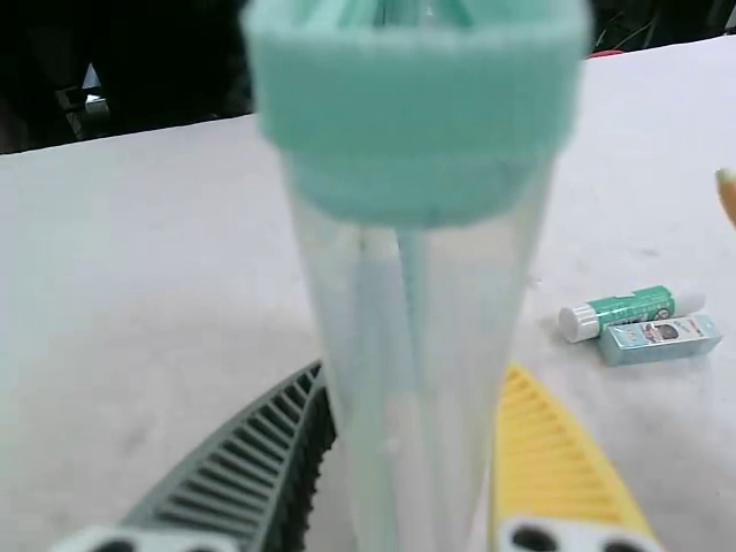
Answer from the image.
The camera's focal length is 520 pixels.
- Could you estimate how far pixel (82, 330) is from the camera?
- About 11.9 inches.
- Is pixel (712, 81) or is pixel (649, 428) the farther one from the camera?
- Pixel (712, 81).
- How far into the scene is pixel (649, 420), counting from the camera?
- About 10.1 inches.
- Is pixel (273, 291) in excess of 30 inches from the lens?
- No.
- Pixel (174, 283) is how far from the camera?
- About 12.9 inches.
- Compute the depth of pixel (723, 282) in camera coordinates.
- About 12.7 inches.
